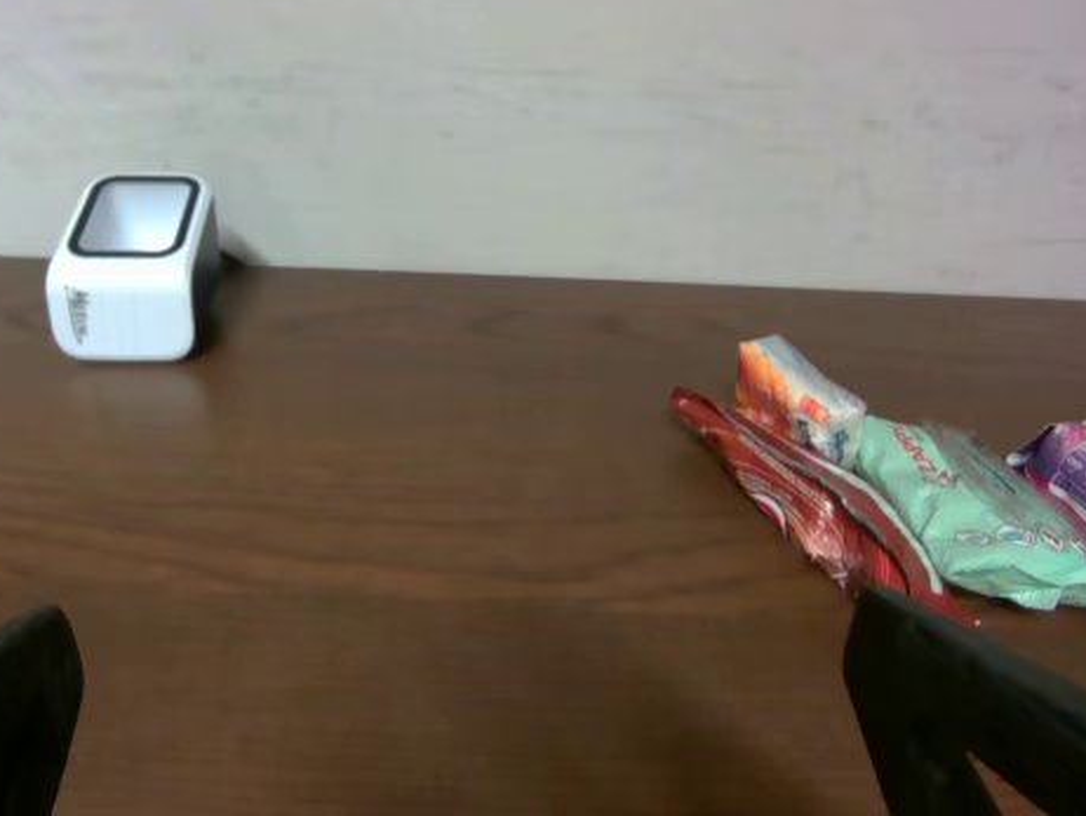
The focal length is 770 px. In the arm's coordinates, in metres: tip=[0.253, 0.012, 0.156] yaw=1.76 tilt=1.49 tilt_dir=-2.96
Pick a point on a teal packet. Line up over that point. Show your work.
Teal packet: pixel (1004, 546)
Where the gripper would land: below the picture
Offset right in the picture ≈ 0.224 m
Offset up in the picture ≈ 0.169 m
Picture right, in the arm's axes = (cos(yaw), sin(yaw)) = (cos(1.76), sin(1.76)) = (-0.188, 0.982)
Picture up, in the arm's axes = (-sin(yaw), cos(yaw)) = (-0.982, -0.188)
Move = offset right * picture right + offset up * picture up = 0.224 * (-0.188, 0.982) + 0.169 * (-0.982, -0.188) = (-0.208, 0.188) m
New position = tip + move = (0.253, 0.012) + (-0.208, 0.188) = (0.045, 0.200) m
Length of the move = sqrt((-0.208)^2 + 0.188^2) = 0.280 m
Lined up already (within 0.02 m)? 0.280 >= 0.02, so no
